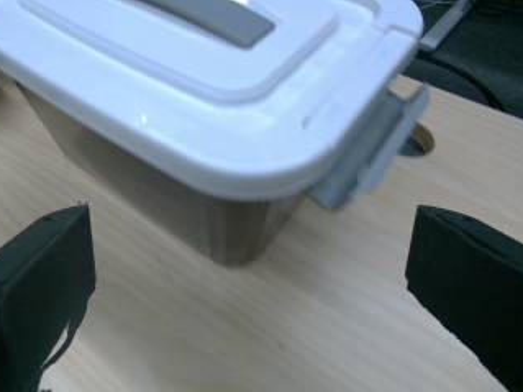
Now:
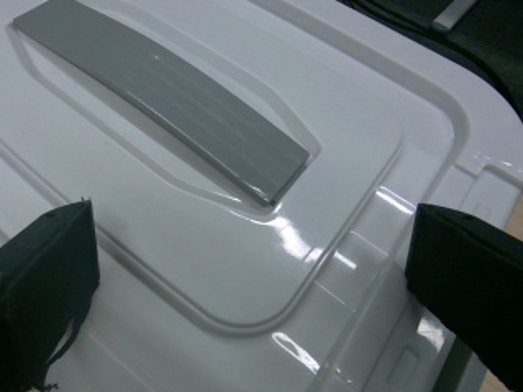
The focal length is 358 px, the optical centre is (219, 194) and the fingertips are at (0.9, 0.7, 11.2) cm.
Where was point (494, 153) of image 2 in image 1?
[395, 19]
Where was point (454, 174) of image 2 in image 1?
[371, 31]
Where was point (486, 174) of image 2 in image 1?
[392, 31]
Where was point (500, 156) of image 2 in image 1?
[400, 21]
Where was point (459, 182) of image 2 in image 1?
[373, 34]
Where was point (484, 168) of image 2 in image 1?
[390, 26]
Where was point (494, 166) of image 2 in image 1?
[395, 24]
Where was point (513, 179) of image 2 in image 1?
[409, 30]
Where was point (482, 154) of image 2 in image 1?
[387, 19]
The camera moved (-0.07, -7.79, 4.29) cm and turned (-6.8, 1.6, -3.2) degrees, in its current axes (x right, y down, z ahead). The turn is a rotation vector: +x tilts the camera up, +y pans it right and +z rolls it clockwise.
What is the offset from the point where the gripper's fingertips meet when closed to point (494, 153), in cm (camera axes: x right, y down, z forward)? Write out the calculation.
Match in image 1: (395, 19)
Lens distortion: small
Corrected for the turn = (395, 19) rotated by (6.8, -1.6, 3.2) degrees = (405, -23)
Parallax in y = -23 − 153 = -176 px
Pixels from centre = -23 − 194 = -217 px
Depth = (focal length × move down − pixels from centre × move ahead) / parallax = (358 × (-7.79) − (-217) × 4.29) / (-176) = (-2788.82 − (-930.93)) / (-176) = -1857.89 / (-176) = 10.6 cm
Right of the camera ≈ 8.3 cm
Down from the camera ≈ -1.2 cm
From the fingertips = (right, down, depth) − fingertips = (8.3, -1.2, 10.6) − (0.9, 0.7, 11.2) = (7.4, -1.9, -0.6) cm
Between the fingers? no
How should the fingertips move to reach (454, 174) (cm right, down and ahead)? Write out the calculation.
Match in image 1: (371, 31)
Lens distortion: small
Corrected for the turn = (371, 31) rotated by (6.8, -1.6, 3.2) degrees = (379, -12)
Parallax in y = -12 − 174 = -186 px
Pixels from centre = -12 − 194 = -206 px
Depth = (focal length × move down − pixels from centre × move ahead) / parallax = (358 × (-7.79) − (-206) × 4.29) / (-186) = (-2788.82 − (-883.74)) / (-186) = -1905.08 / (-186) = 10.2 cm
Right of the camera = (x − centre x) × depth / focal length = (454 − 219) × 10.2 / 358 = 6.7 cm
Down from the camera = (y − centre y) × depth / focal length = (174 − 194) × 10.2 / 358 = -0.6 cm
From the fingertips = (right, down, depth) − fingertips = (6.7, -0.6, 10.2) − (0.9, 0.7, 11.2) = (5.8, -1.3, -1.0) cm
Between the fingers? no
